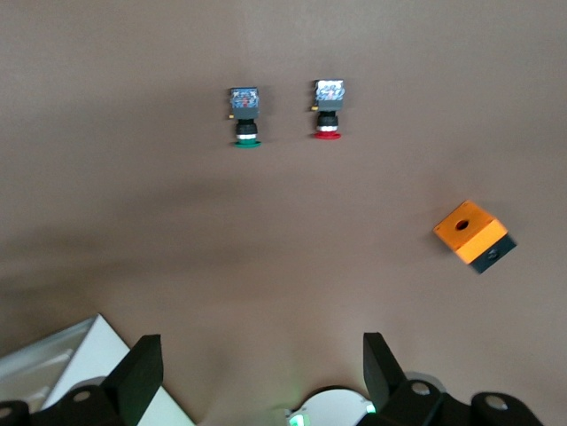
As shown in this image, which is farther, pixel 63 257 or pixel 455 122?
pixel 63 257

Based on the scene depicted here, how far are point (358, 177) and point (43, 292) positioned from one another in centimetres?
54.9

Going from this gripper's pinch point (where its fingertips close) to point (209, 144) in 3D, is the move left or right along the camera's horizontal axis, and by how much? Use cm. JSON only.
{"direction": "left", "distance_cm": 9.8}

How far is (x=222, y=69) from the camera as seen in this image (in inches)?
17.75

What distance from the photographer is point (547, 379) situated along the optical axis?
750 mm

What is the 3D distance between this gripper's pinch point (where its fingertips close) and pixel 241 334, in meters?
0.50

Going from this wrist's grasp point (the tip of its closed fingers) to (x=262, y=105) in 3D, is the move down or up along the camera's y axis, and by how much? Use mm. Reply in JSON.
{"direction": "up", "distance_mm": 211}

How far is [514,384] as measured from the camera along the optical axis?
2.458 feet

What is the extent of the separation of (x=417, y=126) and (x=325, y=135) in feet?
0.47

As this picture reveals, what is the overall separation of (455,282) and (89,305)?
2.131 ft

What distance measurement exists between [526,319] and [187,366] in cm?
67.3

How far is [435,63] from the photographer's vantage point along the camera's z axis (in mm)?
467

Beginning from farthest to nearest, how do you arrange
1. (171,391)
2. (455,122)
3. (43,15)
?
1. (171,391)
2. (455,122)
3. (43,15)

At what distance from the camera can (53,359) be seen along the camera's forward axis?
0.52 meters

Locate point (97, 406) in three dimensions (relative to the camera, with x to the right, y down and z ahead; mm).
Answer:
(-55, 56, 99)

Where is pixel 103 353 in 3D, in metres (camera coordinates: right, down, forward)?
(-0.297, 0.226, 0.552)

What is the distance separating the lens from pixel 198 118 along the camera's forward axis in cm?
47.4

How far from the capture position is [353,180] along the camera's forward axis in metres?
0.53

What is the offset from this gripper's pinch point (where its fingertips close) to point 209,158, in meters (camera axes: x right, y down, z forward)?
(-0.100, -0.141, 0.334)

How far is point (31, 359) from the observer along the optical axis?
55.9cm

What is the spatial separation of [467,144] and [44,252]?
0.68 metres

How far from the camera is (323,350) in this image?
668 millimetres

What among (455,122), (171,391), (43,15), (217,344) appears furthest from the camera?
(171,391)

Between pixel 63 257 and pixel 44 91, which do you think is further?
pixel 63 257

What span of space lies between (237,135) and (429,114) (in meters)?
0.28

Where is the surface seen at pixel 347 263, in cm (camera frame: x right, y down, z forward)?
(10.7, 8.4, 58.9)

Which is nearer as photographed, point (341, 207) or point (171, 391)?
point (341, 207)
